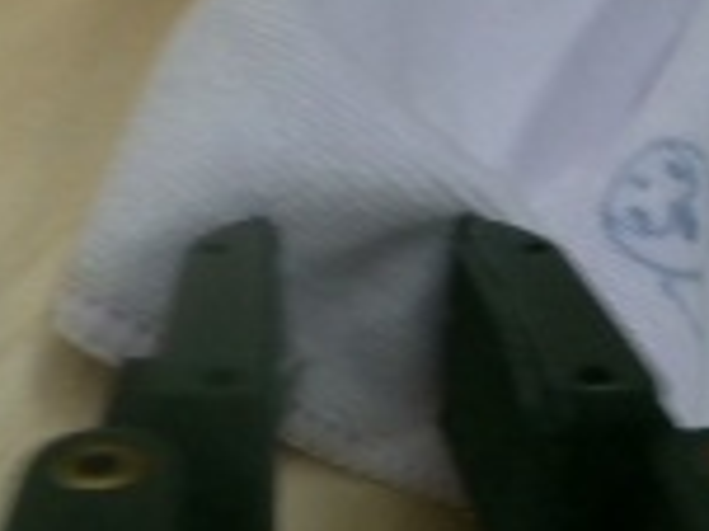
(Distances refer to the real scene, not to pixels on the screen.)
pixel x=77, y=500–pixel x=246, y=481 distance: 1.3 centimeters
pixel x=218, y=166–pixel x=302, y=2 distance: 2.6 centimeters
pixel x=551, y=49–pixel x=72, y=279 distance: 9.5 centimeters
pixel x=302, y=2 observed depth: 11.6 centimeters
